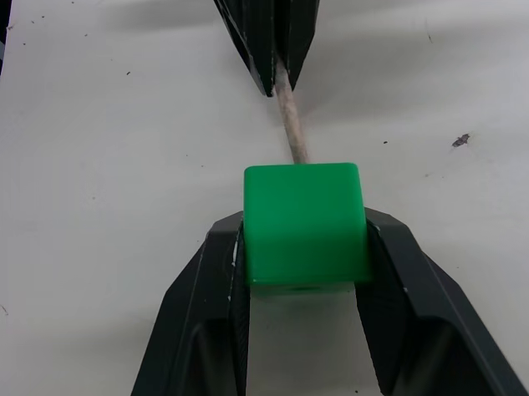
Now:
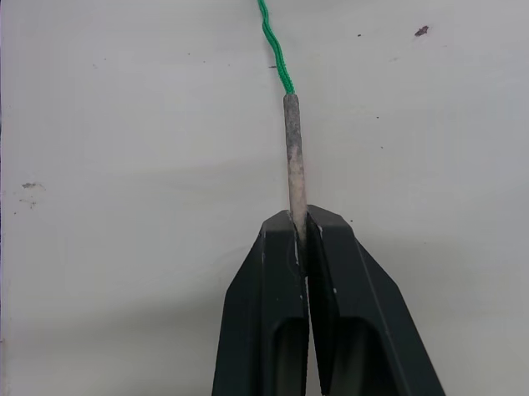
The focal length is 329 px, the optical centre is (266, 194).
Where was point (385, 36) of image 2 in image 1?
[416, 142]
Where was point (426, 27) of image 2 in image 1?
[467, 136]
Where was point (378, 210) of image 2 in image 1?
hidden
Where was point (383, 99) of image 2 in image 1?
[408, 225]
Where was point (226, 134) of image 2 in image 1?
hidden
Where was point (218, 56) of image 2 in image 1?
[219, 158]
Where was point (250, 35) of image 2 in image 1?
[258, 134]
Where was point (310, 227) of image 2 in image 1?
on the gripper
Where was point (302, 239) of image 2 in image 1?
on the gripper
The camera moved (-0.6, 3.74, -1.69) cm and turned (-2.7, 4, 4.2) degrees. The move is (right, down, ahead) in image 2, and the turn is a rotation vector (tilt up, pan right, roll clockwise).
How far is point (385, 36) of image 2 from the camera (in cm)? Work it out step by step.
In image 1: (416, 142)
Lens distortion: small
Corrected for the turn = (416, 142) rotated by (2.7, -4, -4.2) degrees = (386, 118)
Shift in y = 118 - 36 = 82 px
Pixels from centre = 118 - 194 = -76 px
Depth = (focal length * move down - pixels from centre * move ahead) / shift = (329 * 3.74 - (-76) * (-1.69)) / 82 = (1230.46 - 128.44) / 82 = 1102.02 / 82 = 13.4 cm
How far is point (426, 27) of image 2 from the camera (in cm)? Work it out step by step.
In image 1: (467, 136)
Lens distortion: small
Corrected for the turn = (467, 136) rotated by (2.7, -4, -4.2) degrees = (433, 109)
Shift in y = 109 - 27 = 82 px
Pixels from centre = 109 - 194 = -85 px
Depth = (focal length * move down - pixels from centre * move ahead) / shift = (329 * 3.74 - (-85) * (-1.69)) / 82 = (1230.46 - 143.65) / 82 = 1086.81 / 82 = 13.3 cm
